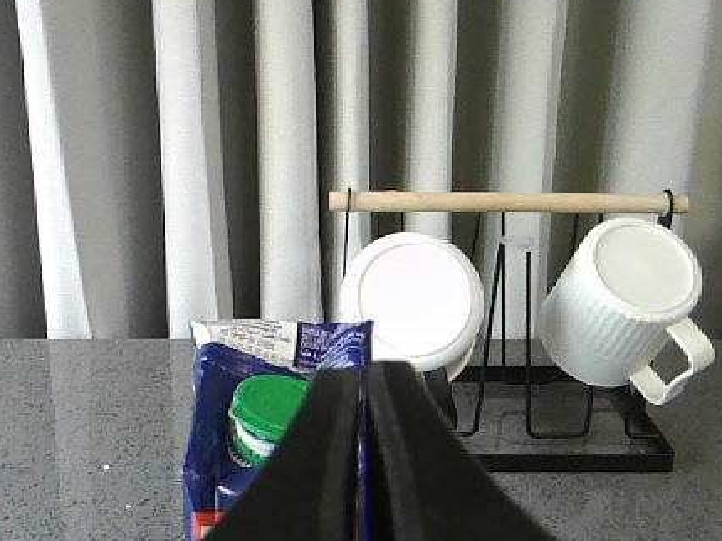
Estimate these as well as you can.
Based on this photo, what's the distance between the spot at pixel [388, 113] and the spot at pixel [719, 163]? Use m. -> roughly 0.299m
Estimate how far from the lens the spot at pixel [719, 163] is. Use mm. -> 726mm, roughly.
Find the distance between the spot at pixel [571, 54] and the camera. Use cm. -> Roughly 68.8cm.
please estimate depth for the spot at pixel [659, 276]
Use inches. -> Looks like 19.6in.
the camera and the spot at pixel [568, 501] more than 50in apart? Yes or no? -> no
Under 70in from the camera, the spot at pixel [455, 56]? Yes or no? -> yes
